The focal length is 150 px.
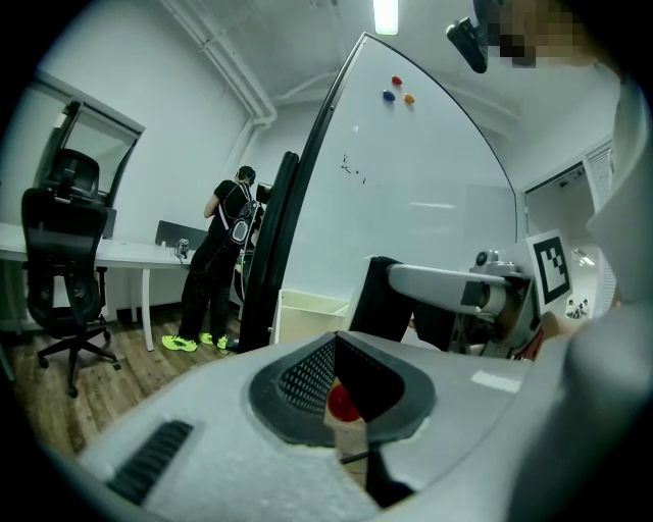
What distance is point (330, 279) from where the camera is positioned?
0.206 meters

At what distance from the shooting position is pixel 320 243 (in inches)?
7.84

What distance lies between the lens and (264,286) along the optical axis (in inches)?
6.89

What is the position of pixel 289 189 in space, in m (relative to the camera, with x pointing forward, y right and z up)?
(0.174, -0.049, 0.085)

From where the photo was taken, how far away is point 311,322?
150 millimetres

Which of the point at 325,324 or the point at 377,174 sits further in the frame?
the point at 377,174

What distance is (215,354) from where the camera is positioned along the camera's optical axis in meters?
1.031

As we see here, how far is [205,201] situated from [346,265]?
2.232 meters

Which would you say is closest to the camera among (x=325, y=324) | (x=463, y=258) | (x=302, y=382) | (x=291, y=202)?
(x=302, y=382)

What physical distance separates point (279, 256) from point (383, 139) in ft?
0.842

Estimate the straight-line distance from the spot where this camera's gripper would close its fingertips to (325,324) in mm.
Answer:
49

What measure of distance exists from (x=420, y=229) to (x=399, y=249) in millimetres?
64

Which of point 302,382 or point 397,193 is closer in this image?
point 302,382

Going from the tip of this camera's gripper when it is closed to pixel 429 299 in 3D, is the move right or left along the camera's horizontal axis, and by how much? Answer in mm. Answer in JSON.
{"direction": "right", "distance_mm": 69}

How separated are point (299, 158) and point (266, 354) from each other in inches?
8.35

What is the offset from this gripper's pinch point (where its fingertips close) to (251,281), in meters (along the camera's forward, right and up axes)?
(0.059, -0.099, 0.027)

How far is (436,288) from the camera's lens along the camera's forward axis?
0.335 ft

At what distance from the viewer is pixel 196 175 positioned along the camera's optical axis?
4.443 feet

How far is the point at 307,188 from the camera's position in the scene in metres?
0.187

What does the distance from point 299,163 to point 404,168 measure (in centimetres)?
18.3

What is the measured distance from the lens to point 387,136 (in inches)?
8.63

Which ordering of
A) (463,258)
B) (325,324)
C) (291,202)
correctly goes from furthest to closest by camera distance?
(463,258) > (291,202) > (325,324)

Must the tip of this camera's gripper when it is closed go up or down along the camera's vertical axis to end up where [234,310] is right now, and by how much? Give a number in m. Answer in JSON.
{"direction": "down", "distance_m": 0.670}

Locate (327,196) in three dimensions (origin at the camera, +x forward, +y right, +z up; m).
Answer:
(0.197, -0.003, 0.084)

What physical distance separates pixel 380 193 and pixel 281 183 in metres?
0.146

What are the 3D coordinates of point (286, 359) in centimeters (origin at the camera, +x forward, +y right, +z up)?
(6.9, -2.2, -5.1)

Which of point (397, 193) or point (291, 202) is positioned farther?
point (397, 193)
